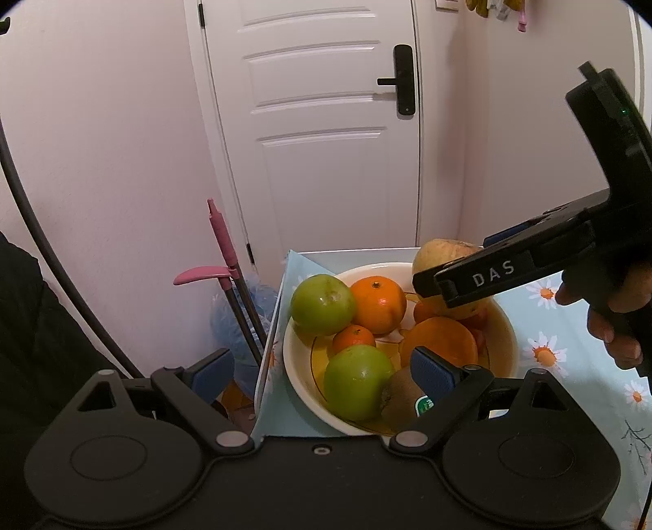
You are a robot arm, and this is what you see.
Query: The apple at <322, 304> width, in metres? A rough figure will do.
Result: Approximately 0.05 m.
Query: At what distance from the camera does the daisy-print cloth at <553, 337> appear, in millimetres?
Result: Its depth is about 250 mm.
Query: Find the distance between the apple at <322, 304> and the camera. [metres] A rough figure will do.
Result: Around 0.23 m.
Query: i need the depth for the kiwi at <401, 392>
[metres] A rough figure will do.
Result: It's roughly 0.17 m from the lens.
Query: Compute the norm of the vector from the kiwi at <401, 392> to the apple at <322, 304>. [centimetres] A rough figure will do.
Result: Straight line: 9 cm.
